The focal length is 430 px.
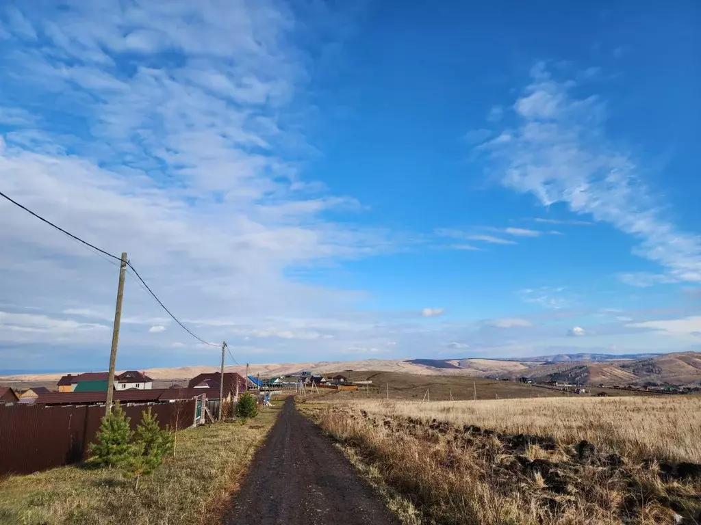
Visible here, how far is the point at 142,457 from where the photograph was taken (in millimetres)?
11898

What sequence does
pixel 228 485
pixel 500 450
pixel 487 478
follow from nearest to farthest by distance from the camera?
pixel 487 478 → pixel 228 485 → pixel 500 450

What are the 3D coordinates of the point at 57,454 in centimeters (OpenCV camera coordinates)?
(-1146, 753, 1670)

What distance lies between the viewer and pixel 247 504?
9984mm

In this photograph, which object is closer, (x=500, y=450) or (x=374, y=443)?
(x=500, y=450)

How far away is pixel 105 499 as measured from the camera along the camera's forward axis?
9953 millimetres

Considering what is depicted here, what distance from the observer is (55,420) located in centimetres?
1673

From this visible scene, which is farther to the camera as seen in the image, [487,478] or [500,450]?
[500,450]

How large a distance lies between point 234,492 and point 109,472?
6.18m

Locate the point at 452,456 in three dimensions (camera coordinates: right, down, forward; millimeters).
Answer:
(2995, 5738, 12602)

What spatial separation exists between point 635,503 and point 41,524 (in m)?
11.5

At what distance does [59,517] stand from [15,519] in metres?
0.71

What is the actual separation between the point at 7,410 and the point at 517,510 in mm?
15789

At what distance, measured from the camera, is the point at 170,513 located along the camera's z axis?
8.66m

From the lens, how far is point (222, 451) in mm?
17062

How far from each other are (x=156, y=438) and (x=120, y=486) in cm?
195

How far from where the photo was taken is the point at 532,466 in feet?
36.6

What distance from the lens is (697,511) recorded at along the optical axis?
7.61 meters

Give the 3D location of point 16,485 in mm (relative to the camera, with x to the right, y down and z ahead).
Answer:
(-10146, 6782, 12977)

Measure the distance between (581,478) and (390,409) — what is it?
30546 mm

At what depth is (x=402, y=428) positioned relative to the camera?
22562 mm

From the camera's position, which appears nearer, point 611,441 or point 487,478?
point 487,478

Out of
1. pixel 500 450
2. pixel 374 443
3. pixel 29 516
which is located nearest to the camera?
pixel 29 516
